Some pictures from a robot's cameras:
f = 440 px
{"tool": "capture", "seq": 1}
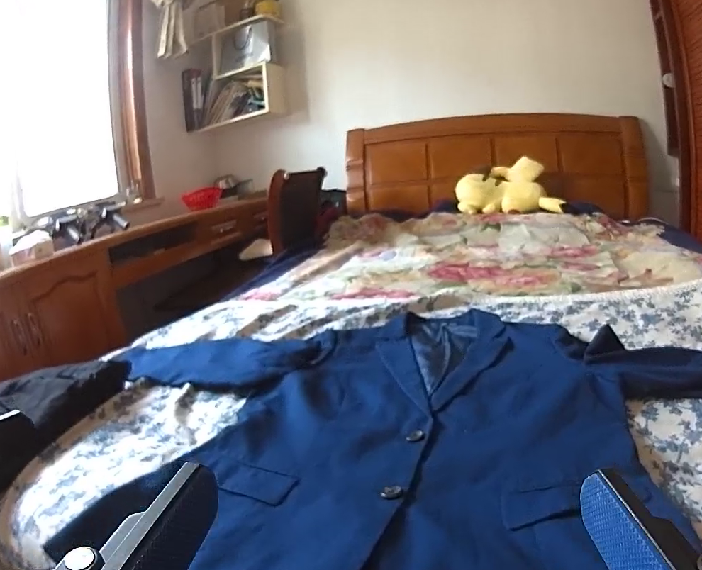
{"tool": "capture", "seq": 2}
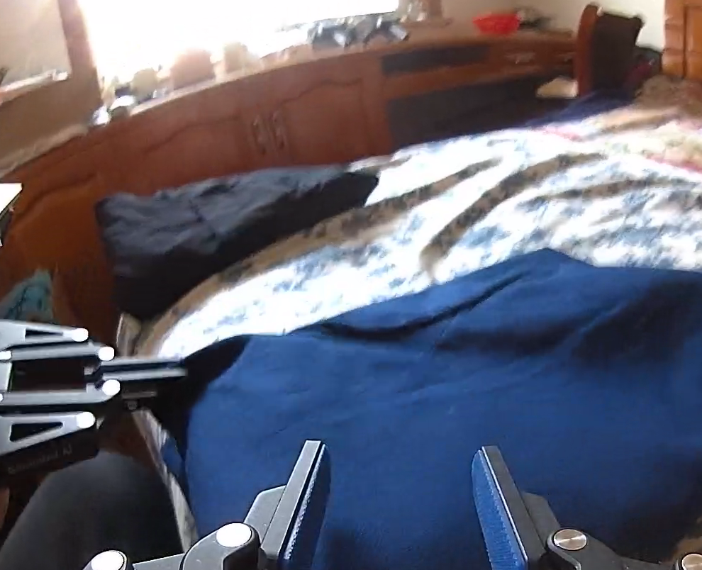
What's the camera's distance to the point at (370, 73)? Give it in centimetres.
approx. 121 cm
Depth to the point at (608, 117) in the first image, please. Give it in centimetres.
approx. 171 cm
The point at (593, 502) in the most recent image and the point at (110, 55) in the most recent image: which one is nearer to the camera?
the point at (593, 502) in the most recent image
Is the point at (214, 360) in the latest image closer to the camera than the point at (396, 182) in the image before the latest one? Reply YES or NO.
YES
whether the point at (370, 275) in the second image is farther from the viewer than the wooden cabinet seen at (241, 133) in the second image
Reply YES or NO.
NO
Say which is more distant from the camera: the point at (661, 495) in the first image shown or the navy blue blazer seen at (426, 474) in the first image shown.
the navy blue blazer seen at (426, 474) in the first image shown
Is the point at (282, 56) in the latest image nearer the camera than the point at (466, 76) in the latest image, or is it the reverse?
the point at (282, 56) in the latest image
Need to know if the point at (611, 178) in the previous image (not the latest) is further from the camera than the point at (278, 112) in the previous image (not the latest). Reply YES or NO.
NO
